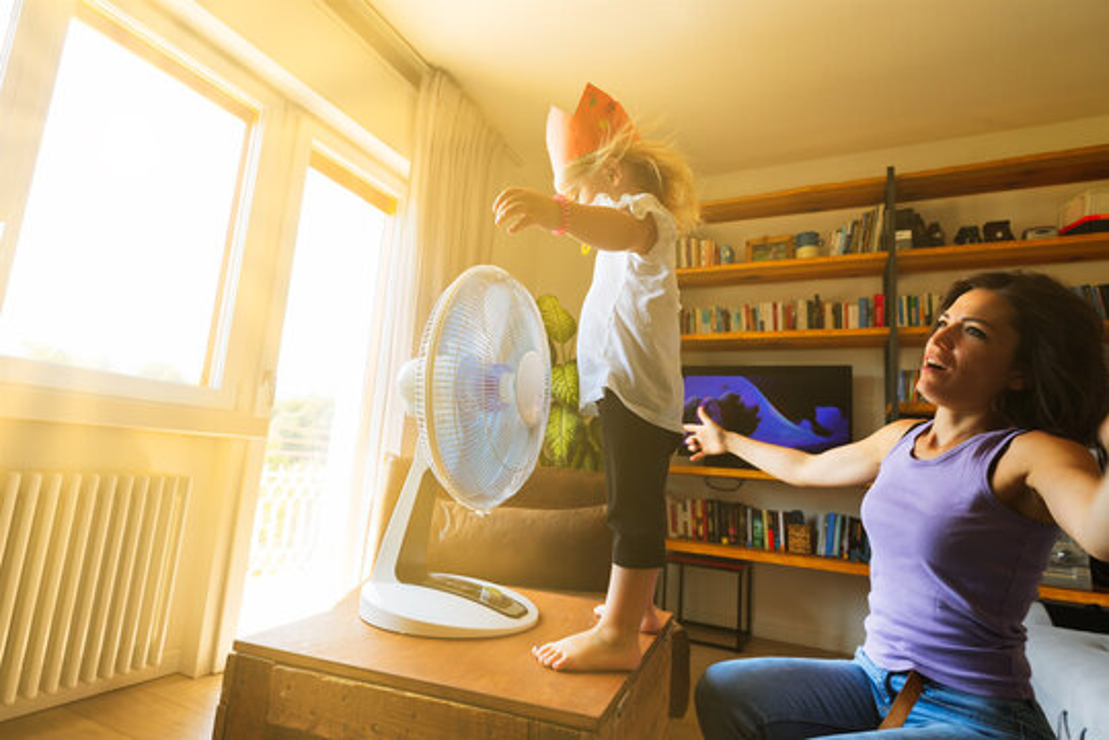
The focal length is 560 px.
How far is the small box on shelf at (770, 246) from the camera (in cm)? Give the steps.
Edge pixels: (745, 250), (795, 247)
Physical span: about 26.7 cm
Span in the image = sqrt((795 - 745)^2 + (250 - 247)^2) = 50 px
Distance = focal length * physical span / span in the image = 560 * 26.7 / 50 = 299.0 cm
